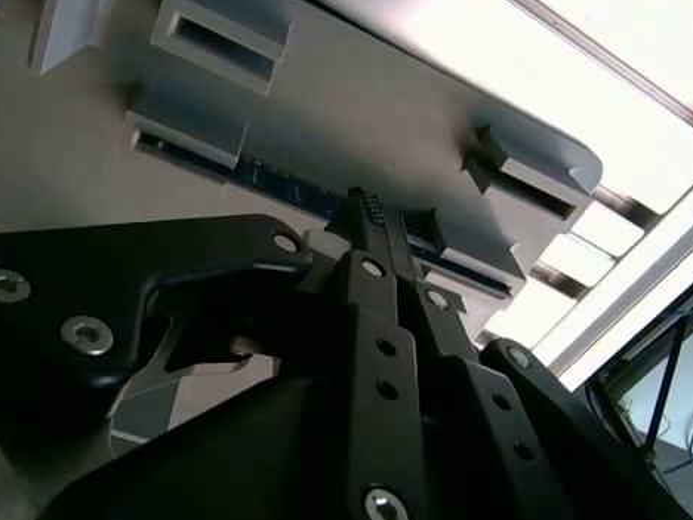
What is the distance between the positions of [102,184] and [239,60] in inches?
2.99

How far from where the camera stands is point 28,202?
0.208m

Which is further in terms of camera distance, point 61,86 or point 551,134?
point 551,134

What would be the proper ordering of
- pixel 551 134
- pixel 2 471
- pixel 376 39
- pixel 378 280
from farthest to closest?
pixel 551 134 > pixel 376 39 > pixel 378 280 > pixel 2 471

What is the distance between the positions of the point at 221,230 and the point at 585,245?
174 millimetres

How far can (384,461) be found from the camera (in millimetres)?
72

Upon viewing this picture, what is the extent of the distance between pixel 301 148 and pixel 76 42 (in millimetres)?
76

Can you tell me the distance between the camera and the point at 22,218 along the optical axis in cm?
21.1

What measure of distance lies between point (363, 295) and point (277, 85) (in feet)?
0.334

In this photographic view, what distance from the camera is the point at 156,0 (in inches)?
6.86

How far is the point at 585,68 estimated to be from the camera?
19.8 cm

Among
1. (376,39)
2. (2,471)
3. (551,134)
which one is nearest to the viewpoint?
(2,471)

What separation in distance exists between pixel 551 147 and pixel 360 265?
114 millimetres

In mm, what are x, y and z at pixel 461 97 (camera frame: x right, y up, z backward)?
(38, 54, -197)

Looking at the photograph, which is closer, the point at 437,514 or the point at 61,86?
the point at 437,514

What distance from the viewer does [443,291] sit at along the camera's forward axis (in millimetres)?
141

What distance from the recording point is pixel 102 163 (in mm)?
201

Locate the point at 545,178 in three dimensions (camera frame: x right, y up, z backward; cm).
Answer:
(6.2, 2.6, -18.7)

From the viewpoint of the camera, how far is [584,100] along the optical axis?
8.05 inches

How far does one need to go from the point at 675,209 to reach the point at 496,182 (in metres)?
0.091

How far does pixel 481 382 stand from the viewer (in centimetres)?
9.9

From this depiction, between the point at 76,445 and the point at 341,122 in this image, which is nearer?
the point at 76,445

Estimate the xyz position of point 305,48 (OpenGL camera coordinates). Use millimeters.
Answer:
(-13, 67, -184)
